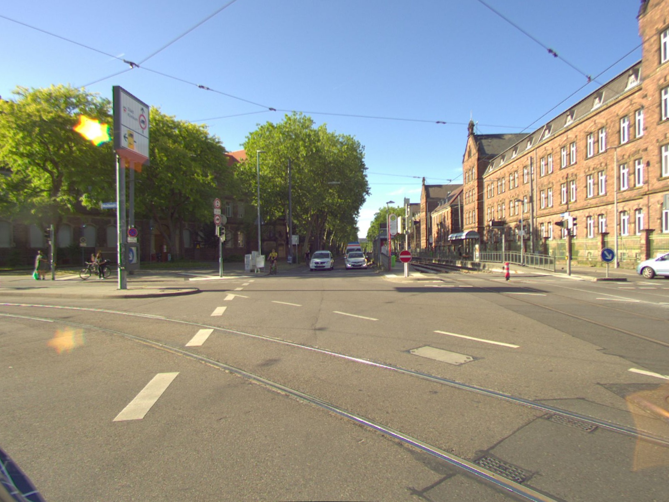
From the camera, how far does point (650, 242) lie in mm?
27571

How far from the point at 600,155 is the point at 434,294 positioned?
32845 millimetres

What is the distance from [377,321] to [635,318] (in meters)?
5.64

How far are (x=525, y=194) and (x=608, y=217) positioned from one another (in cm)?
1833

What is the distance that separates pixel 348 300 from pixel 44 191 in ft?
95.5

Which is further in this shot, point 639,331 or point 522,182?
point 522,182

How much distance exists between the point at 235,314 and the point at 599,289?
13851mm

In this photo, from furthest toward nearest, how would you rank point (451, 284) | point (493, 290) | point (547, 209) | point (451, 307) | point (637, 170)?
point (547, 209) > point (637, 170) > point (451, 284) > point (493, 290) > point (451, 307)

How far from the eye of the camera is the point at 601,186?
38.8 metres

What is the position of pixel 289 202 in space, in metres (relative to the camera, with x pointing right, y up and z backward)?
(-4.84, 5.05, -44.52)

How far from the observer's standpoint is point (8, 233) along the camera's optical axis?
42473mm

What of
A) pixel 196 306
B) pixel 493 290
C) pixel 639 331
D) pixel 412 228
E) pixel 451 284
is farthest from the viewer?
pixel 412 228

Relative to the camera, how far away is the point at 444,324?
8376 mm

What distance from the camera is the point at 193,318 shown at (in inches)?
379

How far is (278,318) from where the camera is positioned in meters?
9.33

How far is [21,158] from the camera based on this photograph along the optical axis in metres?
27.1

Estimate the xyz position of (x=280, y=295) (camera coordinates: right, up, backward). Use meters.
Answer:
(-1.89, -1.54, -14.61)

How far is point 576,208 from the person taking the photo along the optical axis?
4255 centimetres

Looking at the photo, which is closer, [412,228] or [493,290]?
[493,290]

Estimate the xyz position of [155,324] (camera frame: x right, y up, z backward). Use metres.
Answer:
(-3.96, -1.57, -9.17)

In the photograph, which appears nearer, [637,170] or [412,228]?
[412,228]

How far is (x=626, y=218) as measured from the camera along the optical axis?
35.5m

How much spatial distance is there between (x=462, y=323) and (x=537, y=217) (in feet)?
160
